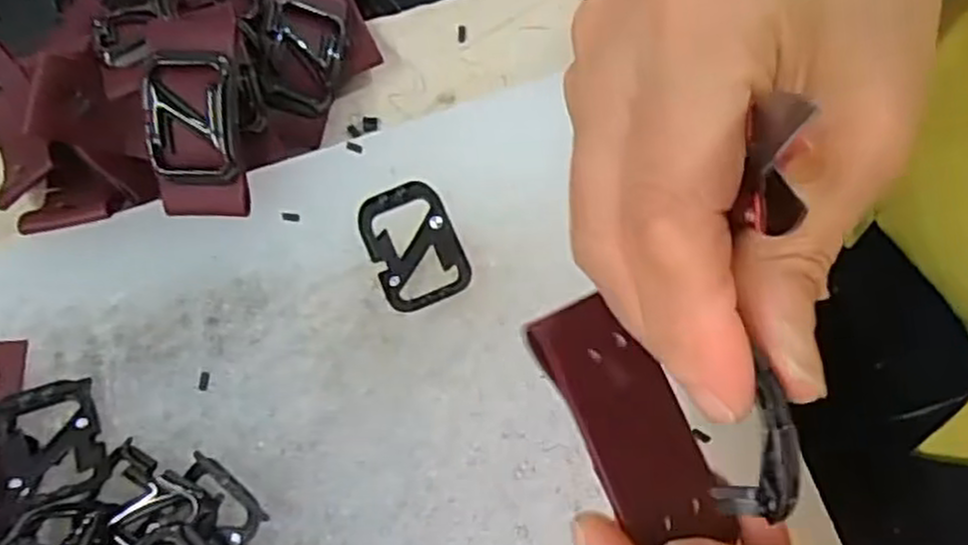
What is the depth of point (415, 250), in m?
0.234
